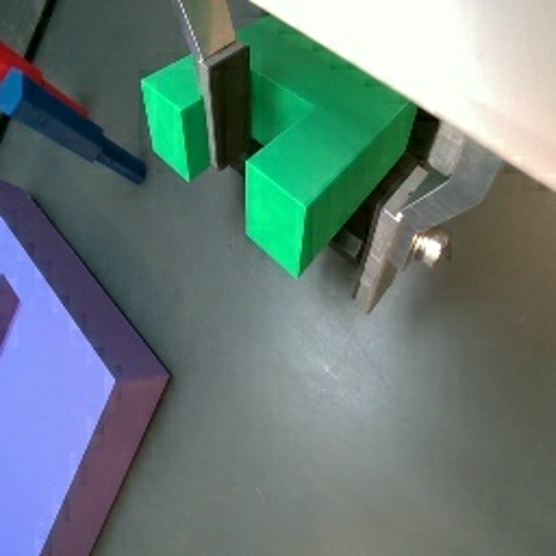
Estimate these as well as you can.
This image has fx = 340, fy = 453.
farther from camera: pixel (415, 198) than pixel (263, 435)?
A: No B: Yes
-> A
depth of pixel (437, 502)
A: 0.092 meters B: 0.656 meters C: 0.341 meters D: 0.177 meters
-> D
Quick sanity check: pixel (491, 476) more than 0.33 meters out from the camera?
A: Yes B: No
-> B
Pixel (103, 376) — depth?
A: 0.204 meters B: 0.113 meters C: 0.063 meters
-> A
